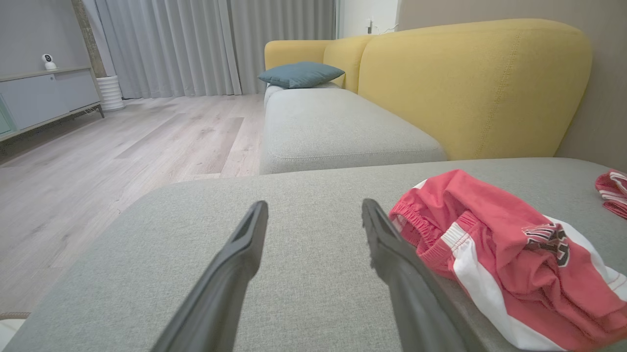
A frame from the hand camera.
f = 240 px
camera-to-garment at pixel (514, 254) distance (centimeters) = 19
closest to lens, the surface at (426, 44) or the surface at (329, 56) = surface at (426, 44)
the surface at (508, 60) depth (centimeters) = 57
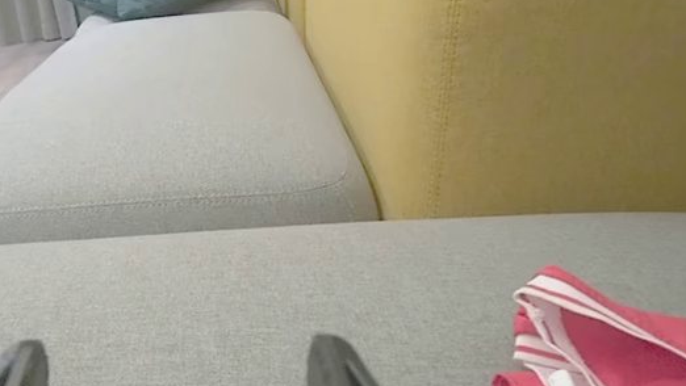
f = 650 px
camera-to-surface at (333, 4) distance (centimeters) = 112
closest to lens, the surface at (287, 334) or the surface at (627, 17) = surface at (287, 334)
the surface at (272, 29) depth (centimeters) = 142
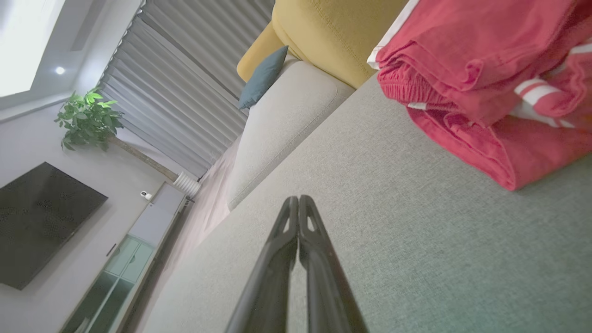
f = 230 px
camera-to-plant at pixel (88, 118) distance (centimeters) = 284
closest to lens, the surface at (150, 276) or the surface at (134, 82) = surface at (150, 276)
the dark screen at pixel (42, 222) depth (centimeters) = 200
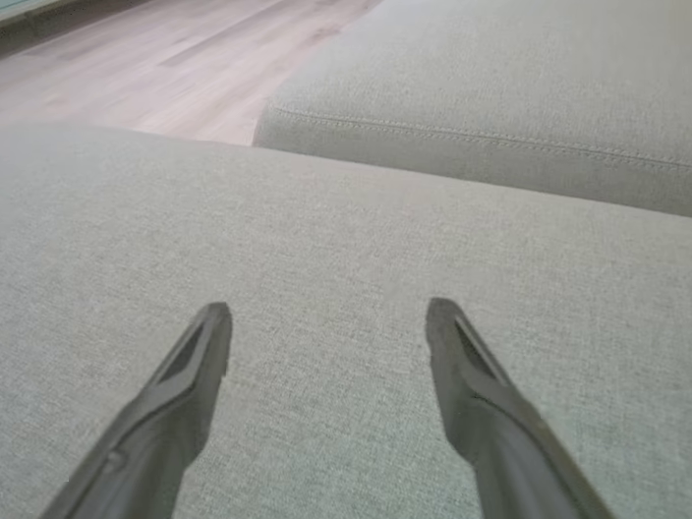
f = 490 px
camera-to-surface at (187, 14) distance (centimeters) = 235
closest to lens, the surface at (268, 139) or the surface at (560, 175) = surface at (560, 175)
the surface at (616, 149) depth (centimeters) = 45
